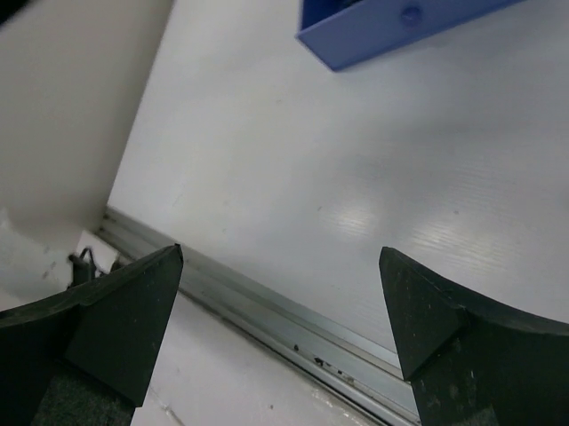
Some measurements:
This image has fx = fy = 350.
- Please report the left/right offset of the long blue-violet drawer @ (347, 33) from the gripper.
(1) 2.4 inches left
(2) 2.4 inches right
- 2
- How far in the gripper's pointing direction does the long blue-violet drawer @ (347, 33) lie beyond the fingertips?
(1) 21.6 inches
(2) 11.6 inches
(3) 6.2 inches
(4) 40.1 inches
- 2
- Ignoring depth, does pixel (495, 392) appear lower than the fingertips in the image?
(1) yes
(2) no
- 1
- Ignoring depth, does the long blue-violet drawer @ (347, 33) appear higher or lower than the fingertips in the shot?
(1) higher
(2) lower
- 1
